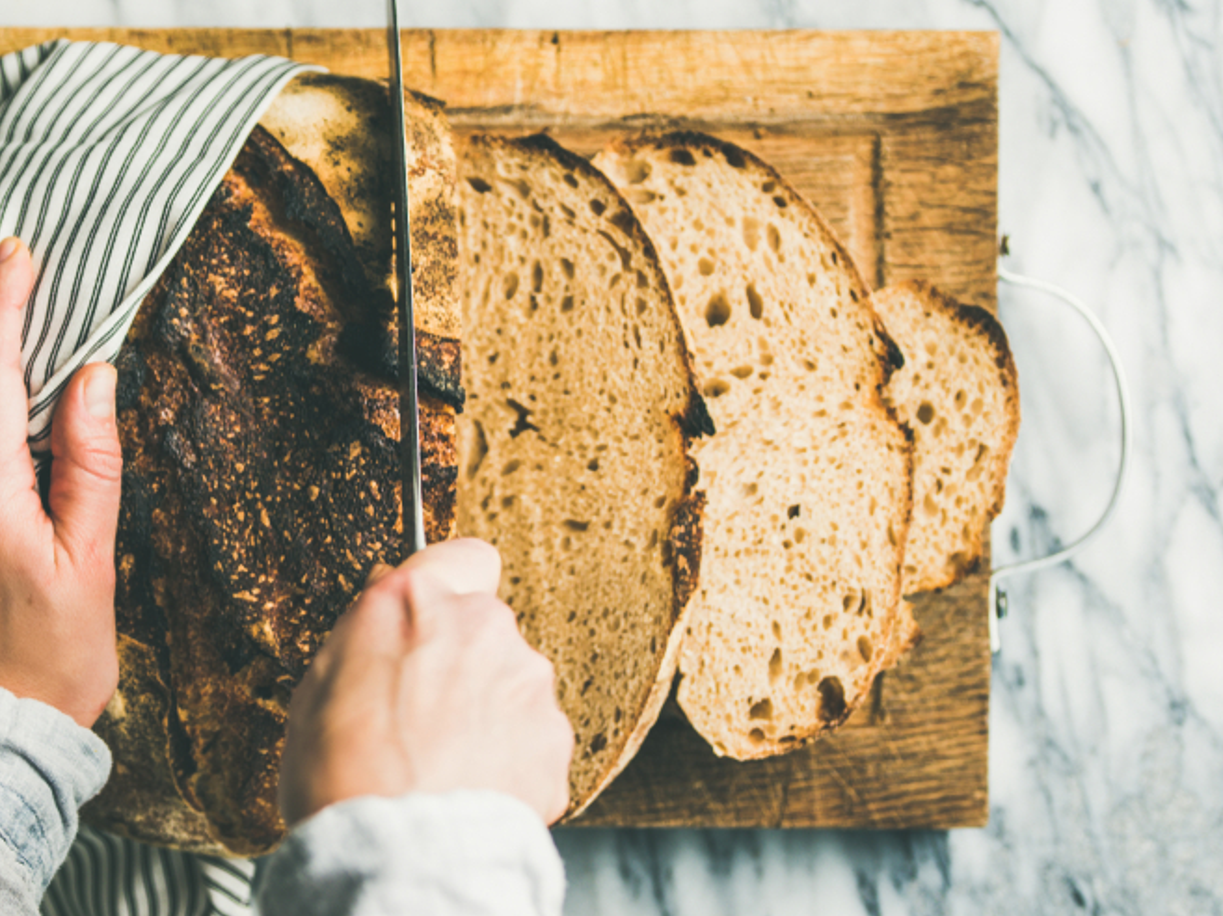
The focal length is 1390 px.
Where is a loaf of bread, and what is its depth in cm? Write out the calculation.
Location: (263, 464)
Opposite edges: (168, 844), (363, 84)
Apparent size = √((363 − 168)² + (844 − 84)²) = 785 px
True size ≈ 25.5 cm
Distance from the camera = focal length × true size ÷ apparent size = 1390 × 25.5 ÷ 785 = 45.2 cm
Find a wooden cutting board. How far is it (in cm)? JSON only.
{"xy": [833, 149], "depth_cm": 57.0}
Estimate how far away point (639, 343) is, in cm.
50.0
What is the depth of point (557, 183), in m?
0.511
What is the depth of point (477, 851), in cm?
31.6
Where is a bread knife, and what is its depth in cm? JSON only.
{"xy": [403, 282], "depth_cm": 44.1}
